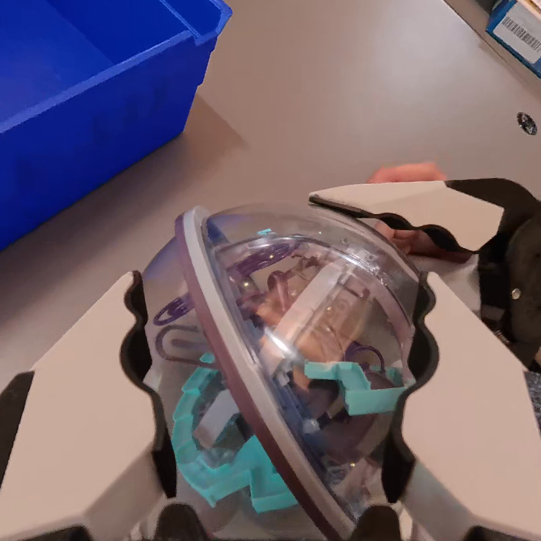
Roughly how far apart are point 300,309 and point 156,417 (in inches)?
2.39

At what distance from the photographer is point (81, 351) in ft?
0.306

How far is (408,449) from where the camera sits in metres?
0.067

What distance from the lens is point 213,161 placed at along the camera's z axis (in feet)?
1.069

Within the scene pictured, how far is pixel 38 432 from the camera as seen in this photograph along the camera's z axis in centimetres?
7.2

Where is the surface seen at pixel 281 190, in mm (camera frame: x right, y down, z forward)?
(9, -66, 337)

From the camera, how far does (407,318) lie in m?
0.134

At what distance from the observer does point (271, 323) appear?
0.119 meters

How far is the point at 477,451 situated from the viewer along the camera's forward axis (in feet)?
0.216

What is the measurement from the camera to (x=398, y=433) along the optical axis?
0.070 meters

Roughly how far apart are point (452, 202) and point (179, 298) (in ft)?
0.447

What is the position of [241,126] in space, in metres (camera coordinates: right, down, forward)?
(-0.024, -0.123, 0.350)

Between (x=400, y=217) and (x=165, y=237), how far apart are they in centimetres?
17.2

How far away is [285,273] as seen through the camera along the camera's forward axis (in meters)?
0.131

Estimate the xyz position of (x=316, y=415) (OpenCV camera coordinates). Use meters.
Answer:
(0.014, 0.044, 0.110)
